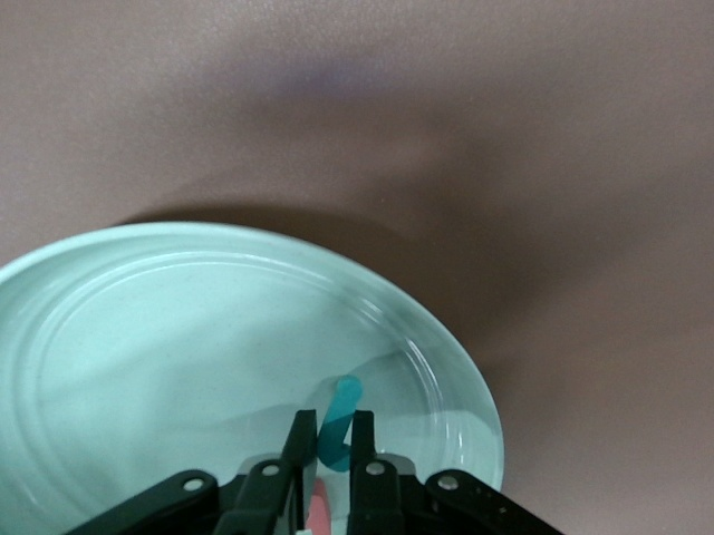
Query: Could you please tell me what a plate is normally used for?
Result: Serving or holding food
Query: Tell me by how much point [607, 485] is farther from the camera than point [386, 336].
Result: 0.05 m
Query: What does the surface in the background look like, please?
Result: Plain, brownish surface
Query: Tell me the distance from the viewpoint to the green plate @ [169, 336].
Result: 0.15 m
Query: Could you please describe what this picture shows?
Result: A black robotic gripper is positioned over a pale green plate with a teal piece and a partly hidden pink piece between its jaws, all against a plain brownish surface.
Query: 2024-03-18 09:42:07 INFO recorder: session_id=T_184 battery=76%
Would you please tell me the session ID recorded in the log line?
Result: The session ID is T_184.
Query: Could you work out the distance between point [527, 140] and the green plate @ [169, 336]?
Result: 0.14 m
